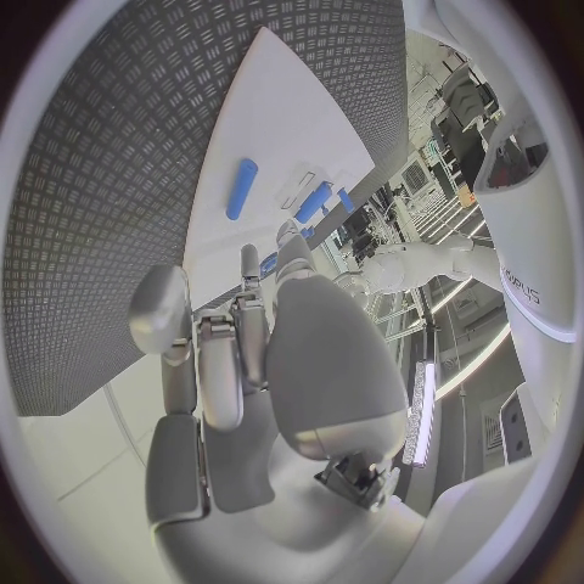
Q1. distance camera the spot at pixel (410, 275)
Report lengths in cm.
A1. 36 cm.

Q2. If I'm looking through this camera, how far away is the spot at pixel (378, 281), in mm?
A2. 375 mm.

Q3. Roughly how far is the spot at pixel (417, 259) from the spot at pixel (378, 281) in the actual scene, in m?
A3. 0.13 m.

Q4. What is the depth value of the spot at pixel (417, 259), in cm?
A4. 36 cm.

